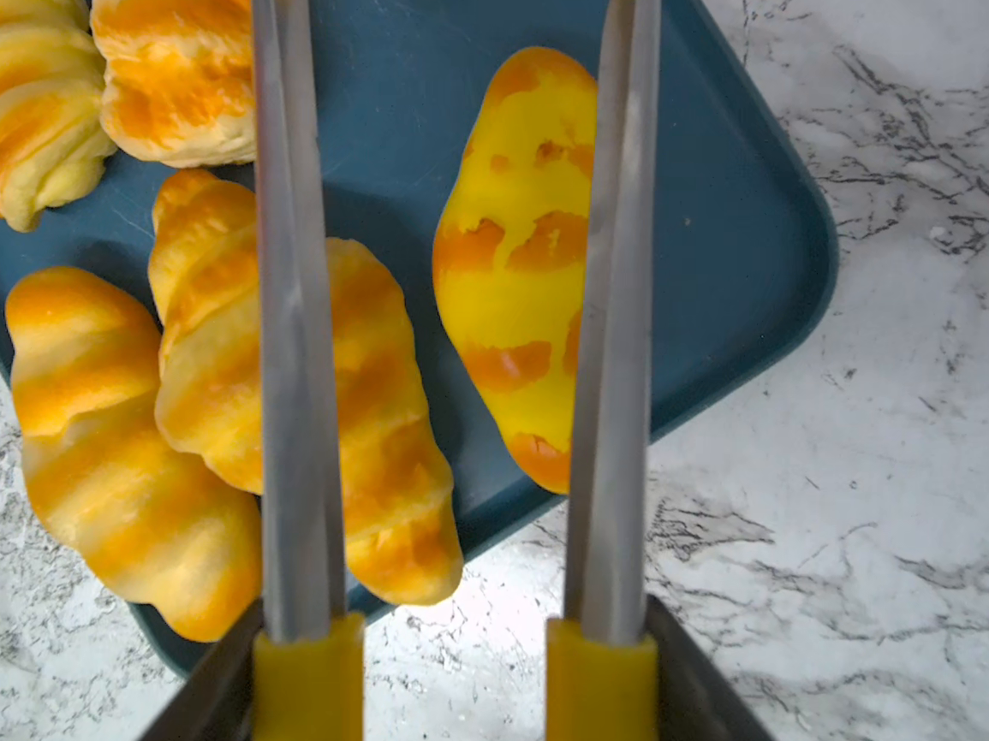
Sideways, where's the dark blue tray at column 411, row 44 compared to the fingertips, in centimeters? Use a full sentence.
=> The lateral move that lines the hand up with the dark blue tray at column 411, row 44 is 1.8 cm left.
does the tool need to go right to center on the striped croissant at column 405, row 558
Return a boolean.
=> false
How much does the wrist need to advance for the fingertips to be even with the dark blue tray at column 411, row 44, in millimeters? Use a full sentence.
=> Counting only the direction the gripper points, the dark blue tray at column 411, row 44 is ahead of the jaw tips by 161 mm.
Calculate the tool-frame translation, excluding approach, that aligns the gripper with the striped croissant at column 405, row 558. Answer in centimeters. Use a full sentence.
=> The sideways and vertical offset from the gripper's axis to the striped croissant at column 405, row 558 is 1.7 cm left and 5.3 cm down.
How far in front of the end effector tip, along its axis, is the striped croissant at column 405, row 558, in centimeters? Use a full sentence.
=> The forward offset of the striped croissant at column 405, row 558 from the gripper's fingertips along the gripper's pointing direction is 6.1 cm.
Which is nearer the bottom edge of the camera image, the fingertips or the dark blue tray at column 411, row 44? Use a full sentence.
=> The fingertips are nearer the bottom of the camera image than the dark blue tray at column 411, row 44.
